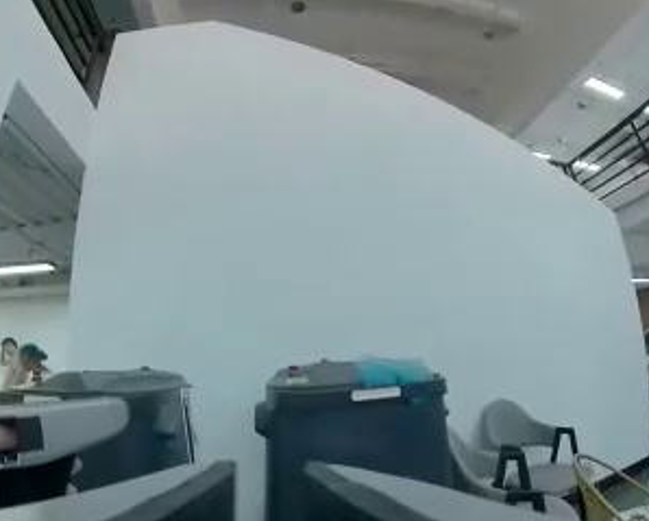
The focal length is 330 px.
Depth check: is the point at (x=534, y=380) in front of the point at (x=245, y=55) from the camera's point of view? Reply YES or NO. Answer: YES
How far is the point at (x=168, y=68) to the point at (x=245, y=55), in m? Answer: 0.55
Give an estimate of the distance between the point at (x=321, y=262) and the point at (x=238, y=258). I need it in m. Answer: 0.44
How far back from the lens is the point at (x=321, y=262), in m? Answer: 1.75
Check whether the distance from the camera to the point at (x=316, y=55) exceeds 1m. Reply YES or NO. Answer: YES
